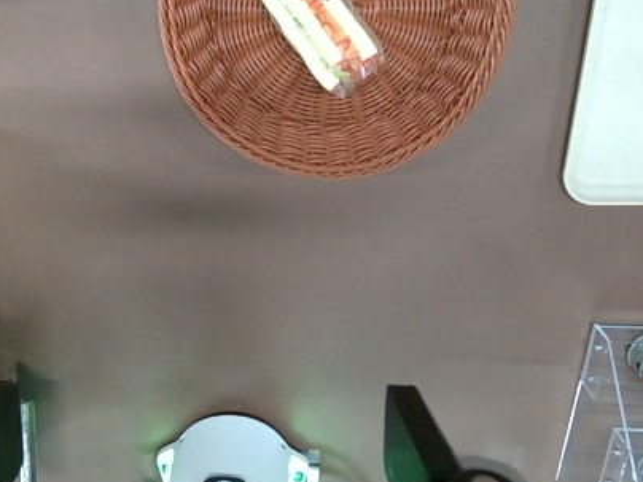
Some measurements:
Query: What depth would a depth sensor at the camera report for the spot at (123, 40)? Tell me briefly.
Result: The spot at (123, 40) is at a depth of 558 mm.
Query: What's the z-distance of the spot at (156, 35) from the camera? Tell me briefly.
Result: The spot at (156, 35) is at a depth of 557 mm.
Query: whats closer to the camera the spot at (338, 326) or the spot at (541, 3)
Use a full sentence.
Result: Comparing how far the spot at (338, 326) and the spot at (541, 3) are from the camera, the nearer is the spot at (541, 3).
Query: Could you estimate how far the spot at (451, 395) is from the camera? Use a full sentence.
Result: The spot at (451, 395) has a depth from the camera of 754 mm.
